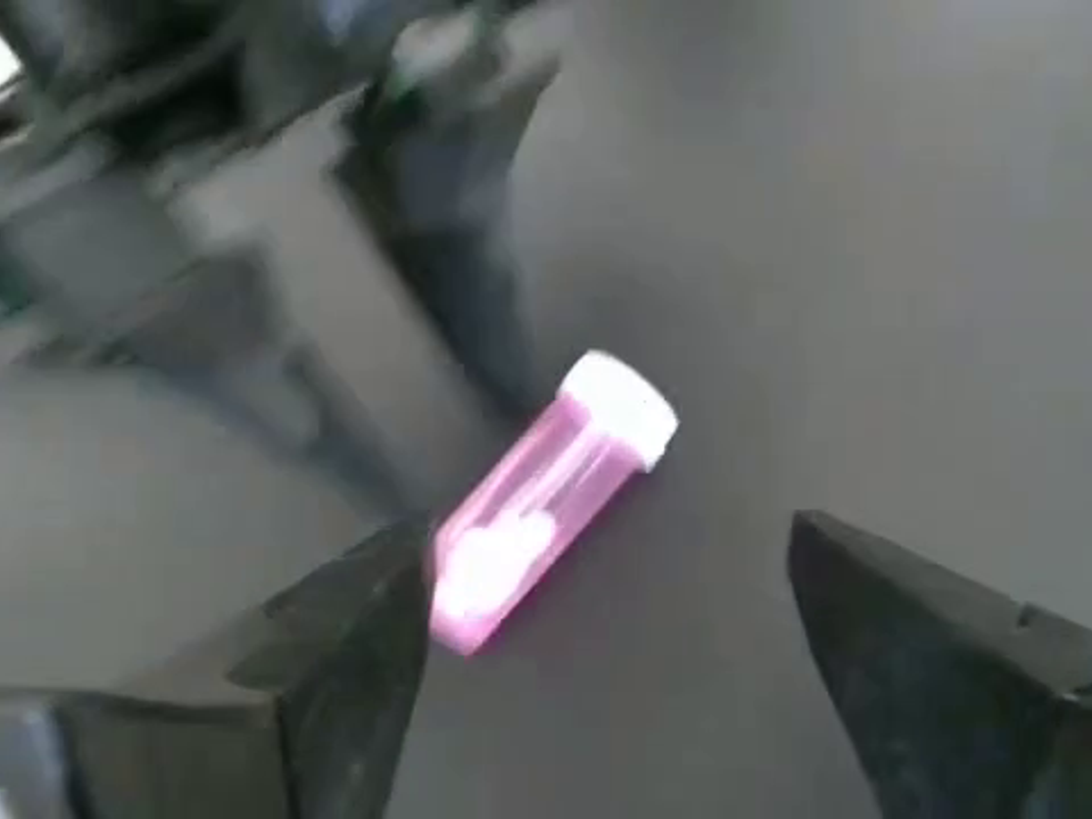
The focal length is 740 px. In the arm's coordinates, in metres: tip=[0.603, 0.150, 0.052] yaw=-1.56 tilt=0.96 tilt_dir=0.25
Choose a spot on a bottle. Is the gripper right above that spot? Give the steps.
Bottle: pixel (549, 487)
Going straight down, the gripper lands at: (670, 628)
Gap right in the picture ~ -0.022 m
Gap up in the picture ~ 0.028 m
Picture right, in the arm's axes = (cos(yaw), sin(yaw)) = (cos(-1.56), sin(-1.56)) = (0.011, -1.000)
Picture up, in the arm's axes = (-sin(yaw), cos(yaw)) = (1.000, 0.011)
Move = gap right * picture right + gap up * picture up = -0.022 * (0.011, -1.000) + 0.028 * (1.000, 0.011) = (0.028, 0.022) m
Target = tip + move = (0.603, 0.150) + (0.028, 0.022) = (0.631, 0.172) m
Length of the move = sqrt(0.028**2 + 0.022**2) = 0.036 m
Lined up (within 0.02 m)? 0.036 >= 0.02, so no
